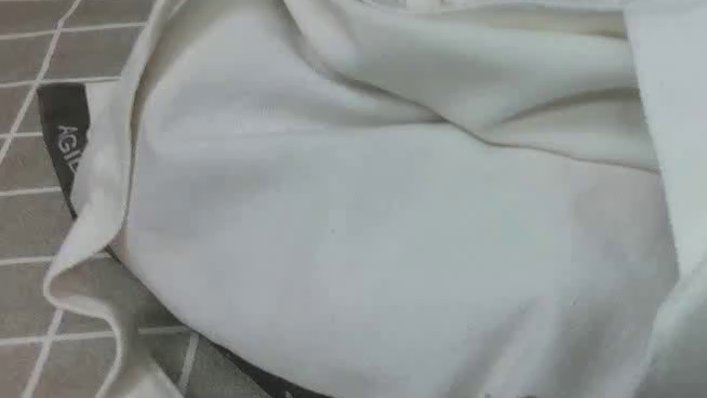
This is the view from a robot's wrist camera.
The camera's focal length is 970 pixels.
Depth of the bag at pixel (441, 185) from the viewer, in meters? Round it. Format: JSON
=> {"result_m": 0.25}
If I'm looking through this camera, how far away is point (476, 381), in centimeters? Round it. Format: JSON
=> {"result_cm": 24}
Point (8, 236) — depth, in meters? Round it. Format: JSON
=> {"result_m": 0.37}
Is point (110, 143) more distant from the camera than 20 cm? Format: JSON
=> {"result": true}
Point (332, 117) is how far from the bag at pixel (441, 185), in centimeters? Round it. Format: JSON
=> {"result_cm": 4}
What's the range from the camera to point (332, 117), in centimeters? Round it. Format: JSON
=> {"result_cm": 27}
